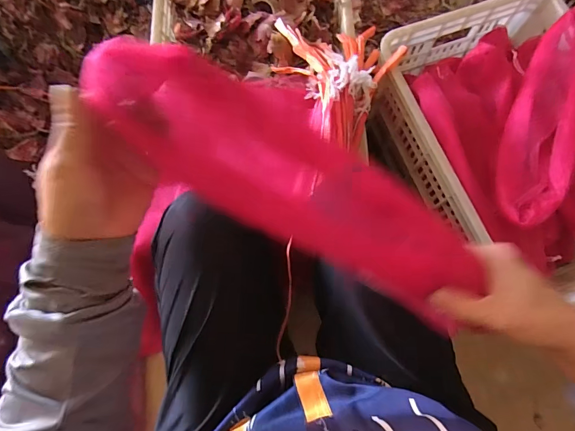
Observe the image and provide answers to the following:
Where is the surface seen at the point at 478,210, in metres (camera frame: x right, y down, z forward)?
(0.292, -0.007, 0.534)

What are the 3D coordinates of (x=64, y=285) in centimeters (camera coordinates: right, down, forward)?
(-15.7, 5.0, 26.0)

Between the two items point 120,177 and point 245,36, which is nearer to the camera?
point 120,177

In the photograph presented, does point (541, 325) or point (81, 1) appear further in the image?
point (81, 1)

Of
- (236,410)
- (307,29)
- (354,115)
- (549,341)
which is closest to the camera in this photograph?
(549,341)

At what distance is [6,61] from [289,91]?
22.26 inches

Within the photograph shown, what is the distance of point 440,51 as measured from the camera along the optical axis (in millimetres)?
726

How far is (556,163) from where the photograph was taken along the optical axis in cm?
53.8

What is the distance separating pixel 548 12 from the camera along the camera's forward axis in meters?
0.669

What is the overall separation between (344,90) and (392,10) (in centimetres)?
61.8

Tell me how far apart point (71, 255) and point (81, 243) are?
1.0cm

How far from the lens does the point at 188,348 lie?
394 millimetres

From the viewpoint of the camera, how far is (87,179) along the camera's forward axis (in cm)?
24.9

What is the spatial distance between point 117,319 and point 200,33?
561mm

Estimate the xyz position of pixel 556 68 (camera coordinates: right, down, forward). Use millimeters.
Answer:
(452, -246, 582)

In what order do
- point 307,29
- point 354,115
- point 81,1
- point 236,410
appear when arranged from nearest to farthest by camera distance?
1. point 236,410
2. point 354,115
3. point 307,29
4. point 81,1

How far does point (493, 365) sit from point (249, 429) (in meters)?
0.614

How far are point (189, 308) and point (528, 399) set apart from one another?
2.443ft

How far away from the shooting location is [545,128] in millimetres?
564

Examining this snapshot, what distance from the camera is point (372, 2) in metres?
1.000

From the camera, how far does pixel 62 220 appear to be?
25.1 cm

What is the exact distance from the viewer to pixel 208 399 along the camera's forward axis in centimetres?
38.9
